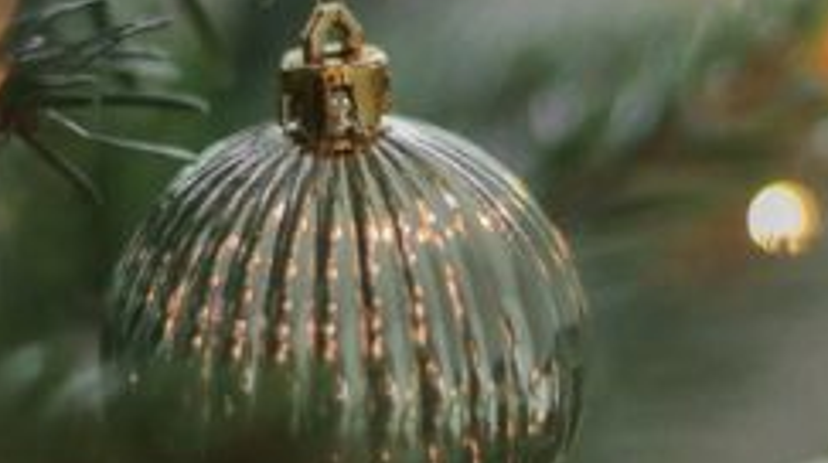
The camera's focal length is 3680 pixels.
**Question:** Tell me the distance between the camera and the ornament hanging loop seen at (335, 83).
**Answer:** ~44.3 cm

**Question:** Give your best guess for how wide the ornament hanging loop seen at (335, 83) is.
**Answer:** ~1.3 cm

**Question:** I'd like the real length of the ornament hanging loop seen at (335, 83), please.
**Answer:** ~1.9 cm

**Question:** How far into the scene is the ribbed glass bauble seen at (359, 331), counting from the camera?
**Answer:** ~42.7 cm

